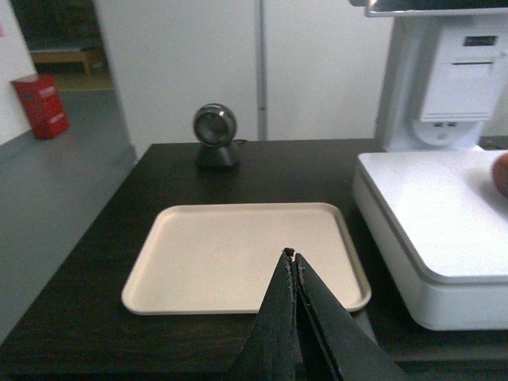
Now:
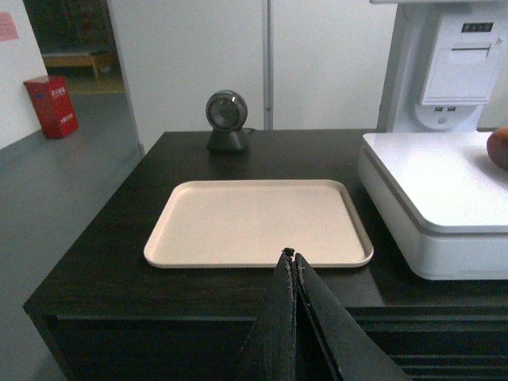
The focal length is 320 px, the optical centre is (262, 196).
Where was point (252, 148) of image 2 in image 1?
[243, 163]
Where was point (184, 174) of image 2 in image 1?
[171, 193]
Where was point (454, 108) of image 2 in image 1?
[455, 123]
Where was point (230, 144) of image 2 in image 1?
[220, 160]
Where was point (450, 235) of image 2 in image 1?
[454, 285]
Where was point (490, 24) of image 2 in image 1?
[493, 37]
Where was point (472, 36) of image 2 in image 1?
[475, 50]
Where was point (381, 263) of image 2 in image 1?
[379, 308]
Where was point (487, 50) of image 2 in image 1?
[491, 64]
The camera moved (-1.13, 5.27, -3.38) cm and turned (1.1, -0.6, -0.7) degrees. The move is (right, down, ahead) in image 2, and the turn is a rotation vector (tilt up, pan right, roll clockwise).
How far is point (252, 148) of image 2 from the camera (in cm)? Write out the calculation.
Match in image 1: (243, 163)
Lens distortion: small
Corrected for the turn = (243, 163) rotated by (-1.1, 0.6, 0.7) degrees = (247, 169)
Parallax in y = 169 - 148 = 21 px
Pixels from centre = 169 - 196 = -27 px
Depth = (focal length · move down - pixels from centre · move ahead) / parallax = (320 · 5.27 - (-27) · (-3.38)) / 21 = (1686.4 - 91.26) / 21 = 1595.14 / 21 = 76.0 cm
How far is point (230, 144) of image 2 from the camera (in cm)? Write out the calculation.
Match in image 1: (220, 160)
Lens distortion: small
Corrected for the turn = (220, 160) rotated by (-1.1, 0.6, 0.7) degrees = (224, 166)
Parallax in y = 166 - 144 = 22 px
Pixels from centre = 166 - 196 = -30 px
Depth = (focal length · move down - pixels from centre · move ahead) / parallax = (320 · 5.27 - (-30) · (-3.38)) / 22 = (1686.4 - 101.4) / 22 = 1585 / 22 = 72.0 cm
